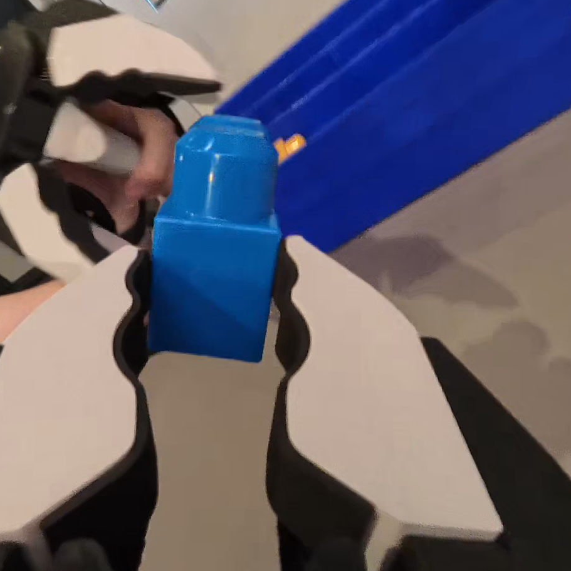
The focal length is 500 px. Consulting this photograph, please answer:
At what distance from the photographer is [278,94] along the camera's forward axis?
1.775 ft

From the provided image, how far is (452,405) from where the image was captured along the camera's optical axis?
3.36 inches

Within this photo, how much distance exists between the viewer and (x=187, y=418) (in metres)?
0.423

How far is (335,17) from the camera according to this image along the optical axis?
1.631 ft

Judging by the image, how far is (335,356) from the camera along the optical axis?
0.304 feet

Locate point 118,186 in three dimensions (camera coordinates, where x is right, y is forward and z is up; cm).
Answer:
(-9.4, 26.6, 5.5)

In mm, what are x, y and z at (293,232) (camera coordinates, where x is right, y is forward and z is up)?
(2, 417, 44)

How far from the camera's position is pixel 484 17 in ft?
1.038

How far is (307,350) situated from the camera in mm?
94

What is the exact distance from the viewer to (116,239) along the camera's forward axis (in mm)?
231

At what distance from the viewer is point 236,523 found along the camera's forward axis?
1.081 ft

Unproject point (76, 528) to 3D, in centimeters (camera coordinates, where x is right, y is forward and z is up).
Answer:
(-2.8, 6.4, -3.2)

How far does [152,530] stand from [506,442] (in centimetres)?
35.5
